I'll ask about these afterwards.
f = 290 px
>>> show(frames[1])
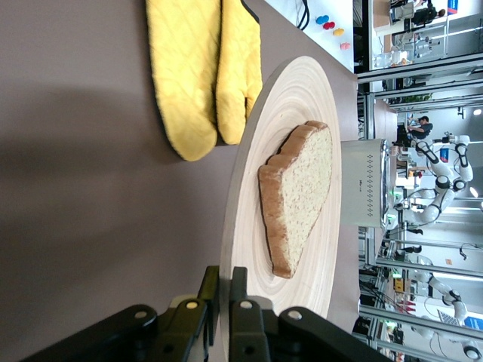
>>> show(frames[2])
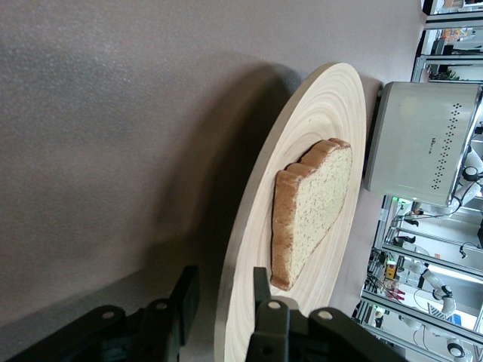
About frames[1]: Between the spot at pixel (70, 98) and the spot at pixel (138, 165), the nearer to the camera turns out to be the spot at pixel (70, 98).
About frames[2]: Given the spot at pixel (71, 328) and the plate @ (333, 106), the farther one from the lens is the plate @ (333, 106).
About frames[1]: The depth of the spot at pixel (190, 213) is 37.9 centimetres.
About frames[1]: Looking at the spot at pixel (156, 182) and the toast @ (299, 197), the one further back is the spot at pixel (156, 182).
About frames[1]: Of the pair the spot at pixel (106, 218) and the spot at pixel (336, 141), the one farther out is the spot at pixel (336, 141).
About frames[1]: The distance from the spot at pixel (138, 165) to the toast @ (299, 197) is 17.0 centimetres.
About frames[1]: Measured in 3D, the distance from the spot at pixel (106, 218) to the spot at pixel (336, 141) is 26.7 centimetres.
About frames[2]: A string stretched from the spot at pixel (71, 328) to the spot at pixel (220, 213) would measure 11.4 centimetres.
